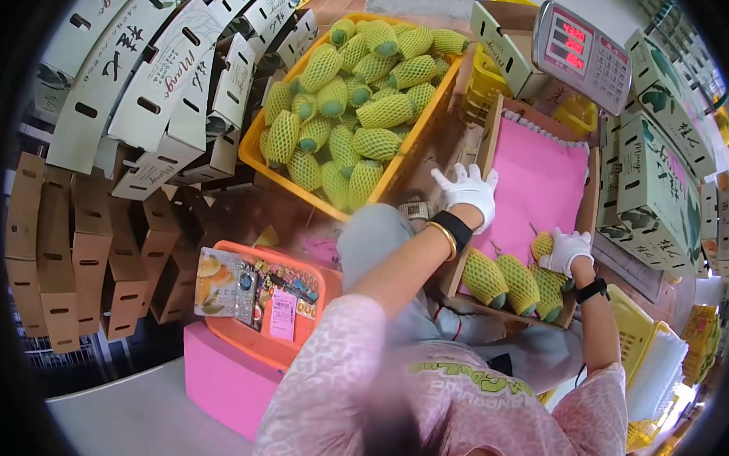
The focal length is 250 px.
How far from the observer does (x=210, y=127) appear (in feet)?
1.572

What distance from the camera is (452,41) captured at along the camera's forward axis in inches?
18.31

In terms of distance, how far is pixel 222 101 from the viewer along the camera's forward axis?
44.2 cm

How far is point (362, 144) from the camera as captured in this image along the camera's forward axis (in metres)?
0.519

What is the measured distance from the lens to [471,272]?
0.404 meters

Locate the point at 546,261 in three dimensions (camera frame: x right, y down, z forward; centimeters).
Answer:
(35.4, 6.7, 37.9)

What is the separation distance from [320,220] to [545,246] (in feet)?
2.248

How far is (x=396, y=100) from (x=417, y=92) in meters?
0.095

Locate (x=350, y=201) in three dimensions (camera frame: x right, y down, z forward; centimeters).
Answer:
(-3.3, -6.2, 57.6)

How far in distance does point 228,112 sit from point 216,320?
0.595 m

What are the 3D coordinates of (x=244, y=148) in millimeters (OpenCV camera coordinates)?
(-320, -209, 568)

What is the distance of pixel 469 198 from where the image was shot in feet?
1.082

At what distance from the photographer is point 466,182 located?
368 mm

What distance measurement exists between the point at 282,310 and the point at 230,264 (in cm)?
20.9

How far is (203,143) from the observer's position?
407mm

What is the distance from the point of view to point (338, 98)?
0.493 metres
